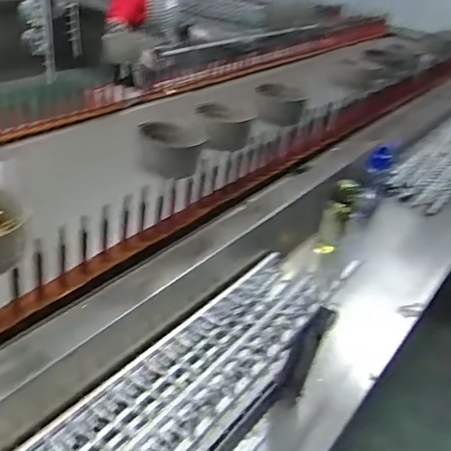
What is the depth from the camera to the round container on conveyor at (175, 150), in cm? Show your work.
Edges: (137, 143), (205, 143)
True size across the line of sight ≈ 13.2 cm
Size in pixels = 205 − 137 = 68 px
Focal length ≈ 490 px
Distance from the camera = focal length × true size ÷ size in pixels = 490 × 13.2 ÷ 68 = 95.1 cm
